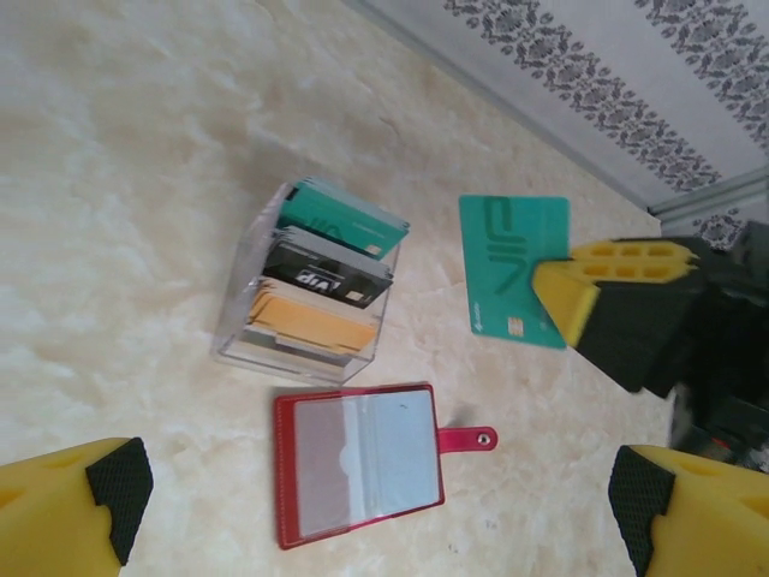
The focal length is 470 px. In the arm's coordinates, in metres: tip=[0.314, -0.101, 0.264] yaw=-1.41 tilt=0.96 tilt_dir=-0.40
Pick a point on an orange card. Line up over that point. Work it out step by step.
Orange card: pixel (310, 326)
Spot straight below the gripper: (127, 450)
Offset right in the image ≈ 0.096 m
Offset up in the image ≈ 0.083 m
Image right, in the arm's axes = (cos(yaw), sin(yaw)) = (cos(-1.41), sin(-1.41)) = (0.160, -0.987)
Image up, in the arm's axes = (-sin(yaw), cos(yaw)) = (0.987, 0.160)
Move = offset right × image right + offset up × image up = 0.096 × (0.160, -0.987) + 0.083 × (0.987, 0.160) = (0.097, -0.081) m
New position = tip + move = (0.314, -0.101) + (0.097, -0.081) = (0.411, -0.182) m
Distance to move = √(0.097² + (-0.081)²) = 0.126 m
Lined up before the move (within 0.02 m)? 0.126 ≥ 0.02, so no
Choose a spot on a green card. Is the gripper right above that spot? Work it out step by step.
Green card: pixel (345, 219)
Spot straight below the gripper: (127, 450)
Offset right in the image ≈ 0.103 m
Offset up in the image ≈ 0.155 m
Image right, in the arm's axes = (cos(yaw), sin(yaw)) = (cos(-1.41), sin(-1.41)) = (0.160, -0.987)
Image up, in the arm's axes = (-sin(yaw), cos(yaw)) = (0.987, 0.160)
Move = offset right × image right + offset up × image up = 0.103 × (0.160, -0.987) + 0.155 × (0.987, 0.160) = (0.169, -0.077) m
New position = tip + move = (0.314, -0.101) + (0.169, -0.077) = (0.483, -0.178) m
Distance to move = √(0.169² + (-0.077)²) = 0.186 m
Lined up (within 0.02 m)? 0.186 ≥ 0.02, so no
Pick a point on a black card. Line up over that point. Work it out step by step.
Black card: pixel (326, 280)
Spot straight below the gripper: (127, 450)
Offset right in the image ≈ 0.103 m
Offset up in the image ≈ 0.116 m
Image right, in the arm's axes = (cos(yaw), sin(yaw)) = (cos(-1.41), sin(-1.41)) = (0.160, -0.987)
Image up, in the arm's axes = (-sin(yaw), cos(yaw)) = (0.987, 0.160)
Move = offset right × image right + offset up × image up = 0.103 × (0.160, -0.987) + 0.116 × (0.987, 0.160) = (0.131, -0.083) m
New position = tip + move = (0.314, -0.101) + (0.131, -0.083) = (0.445, -0.184) m
Distance to move = √(0.131² + (-0.083)²) = 0.155 m
Lined up before the move (within 0.02 m)? 0.155 ≥ 0.02, so no
